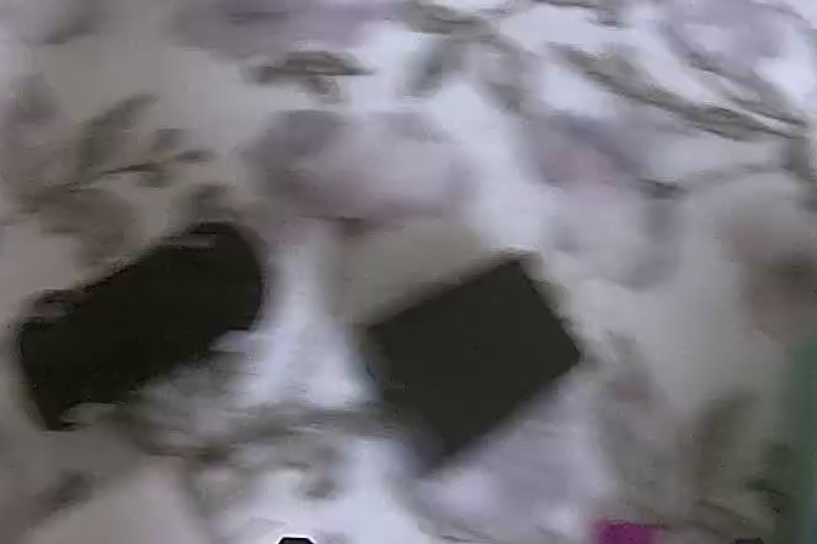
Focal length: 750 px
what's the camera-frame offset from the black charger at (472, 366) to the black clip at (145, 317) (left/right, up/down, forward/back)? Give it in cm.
left 8.1, up 1.2 and back 1.2

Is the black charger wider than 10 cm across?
no

